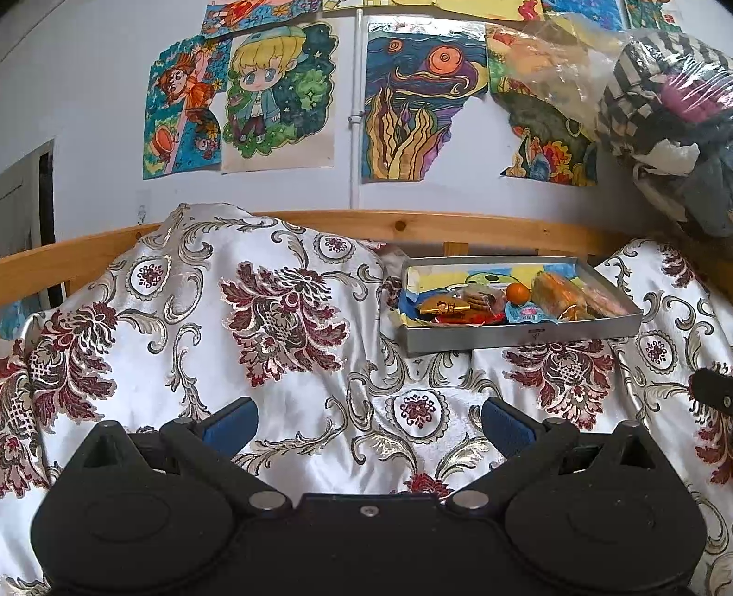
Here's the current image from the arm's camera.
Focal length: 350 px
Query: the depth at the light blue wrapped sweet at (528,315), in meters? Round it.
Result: Estimated at 0.41 meters.
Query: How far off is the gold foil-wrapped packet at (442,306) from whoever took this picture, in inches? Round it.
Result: Estimated at 17 inches.
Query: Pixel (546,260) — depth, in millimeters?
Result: Around 618 millimeters.
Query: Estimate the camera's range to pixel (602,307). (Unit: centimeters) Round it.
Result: Close to 41 centimeters.
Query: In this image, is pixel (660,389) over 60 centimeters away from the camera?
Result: no
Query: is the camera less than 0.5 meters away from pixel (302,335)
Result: yes
